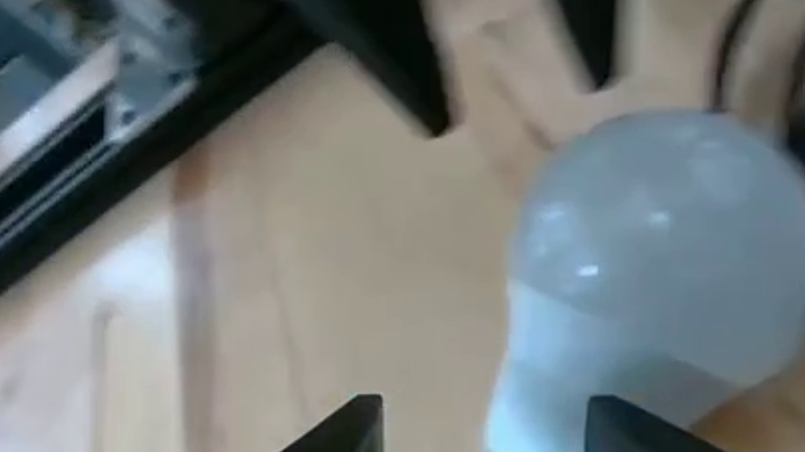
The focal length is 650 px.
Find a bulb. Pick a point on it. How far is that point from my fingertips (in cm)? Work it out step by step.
Where the fingertips would meet: at (488, 423), depth ≈ 11.0 cm
Bulb: at (672, 243), depth ≈ 10.3 cm
Ahead = object depth - fingertip depth = 10.3 - 11.0 = -0.7 cm
Right of the fingertips ≈ 2.9 cm
Down from the fingertips ≈ -3.0 cm
Distance = √(ahead² + right² + down²) = √((-0.7)² + 2.9² + (-3.0)²) = 4.2 cm
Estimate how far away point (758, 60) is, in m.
0.171
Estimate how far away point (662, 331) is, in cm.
10.4
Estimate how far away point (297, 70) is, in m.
0.286
